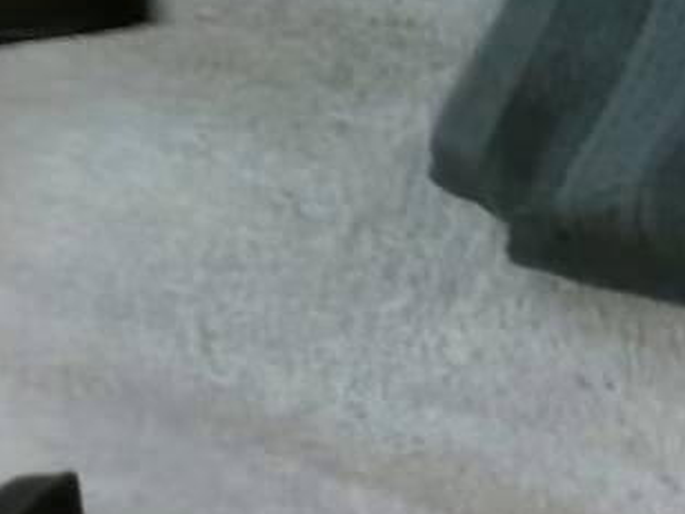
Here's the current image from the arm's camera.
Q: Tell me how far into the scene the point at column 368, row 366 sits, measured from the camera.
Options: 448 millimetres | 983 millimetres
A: 448 millimetres
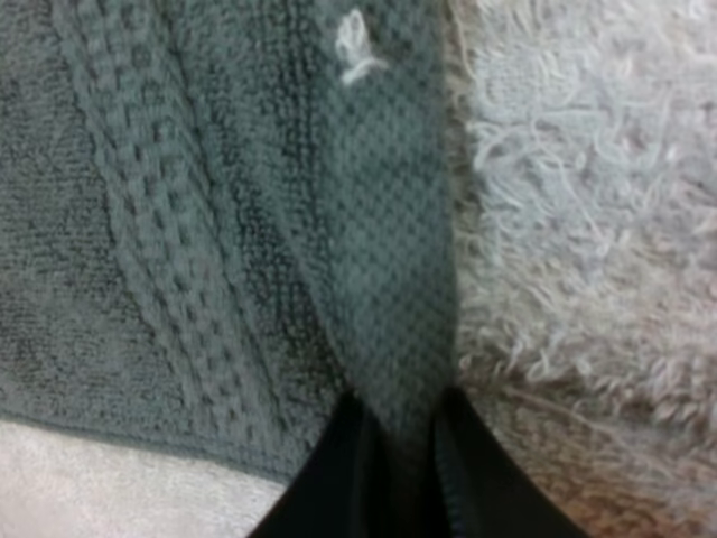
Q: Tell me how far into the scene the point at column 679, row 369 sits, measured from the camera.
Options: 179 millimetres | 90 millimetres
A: 90 millimetres
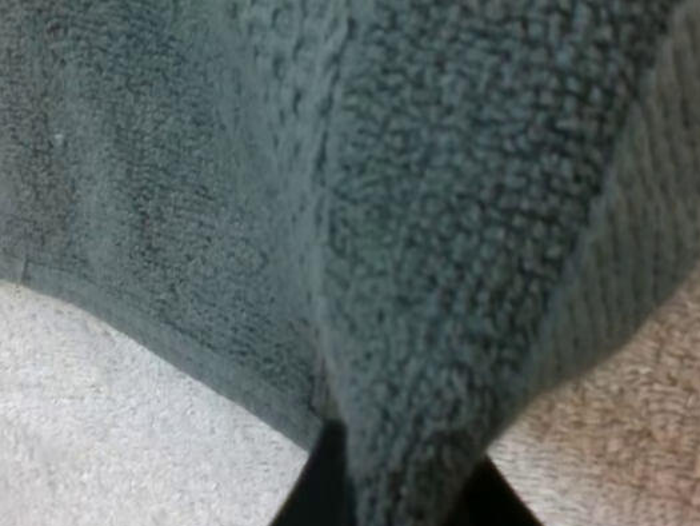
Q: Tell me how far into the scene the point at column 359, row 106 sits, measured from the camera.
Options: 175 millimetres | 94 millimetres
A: 94 millimetres
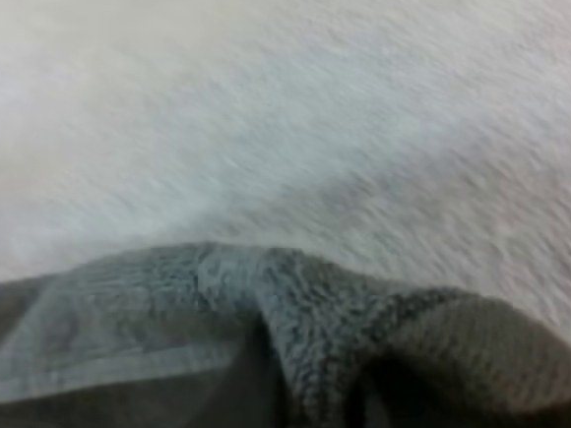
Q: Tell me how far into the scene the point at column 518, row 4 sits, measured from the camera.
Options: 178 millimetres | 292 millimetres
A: 178 millimetres
